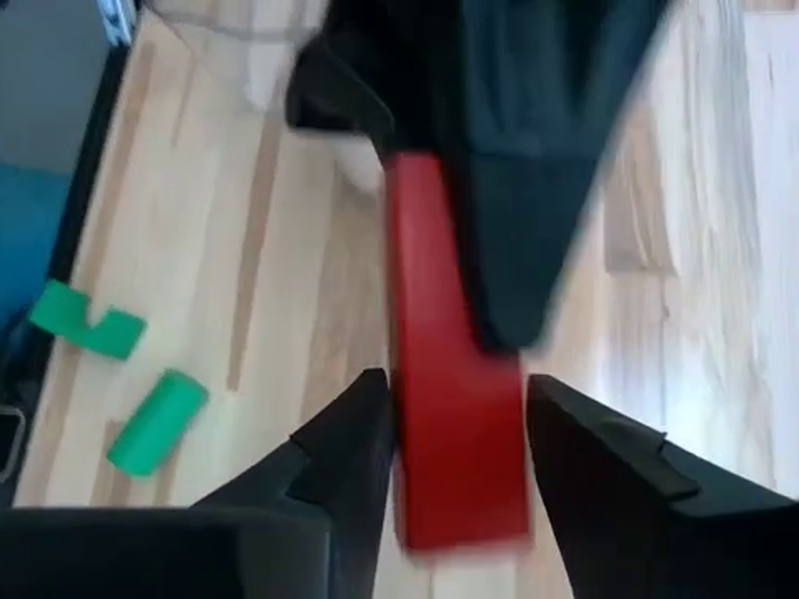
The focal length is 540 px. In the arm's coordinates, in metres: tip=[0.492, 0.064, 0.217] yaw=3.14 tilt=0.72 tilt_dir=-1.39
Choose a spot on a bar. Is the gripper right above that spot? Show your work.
Bar: at (451, 400)
Going straight down, the gripper lands at: (462, 396)
Gap right in the image ≈ -0.002 m
Gap up in the image ≈ -0.002 m
Image right, in the arm's axes = (cos(yaw), sin(yaw)) = (cos(3.14), sin(3.14)) = (-1.000, 0.002)
Image up, in the arm's axes = (-sin(yaw), cos(yaw)) = (-0.002, -1.000)
Move = gap right × image right + gap up × image up = -0.002 × (-1.000, 0.002) + (-0.002) × (-0.002, -1.000) = (0.002, 0.002) m
Goal = tip + move = (0.492, 0.064) + (0.002, 0.002) = (0.494, 0.066) m
Distance to move = √(0.002² + 0.002²) = 0.003 m
Lined up (within 0.02 m)? 0.003 < 0.02, so yes
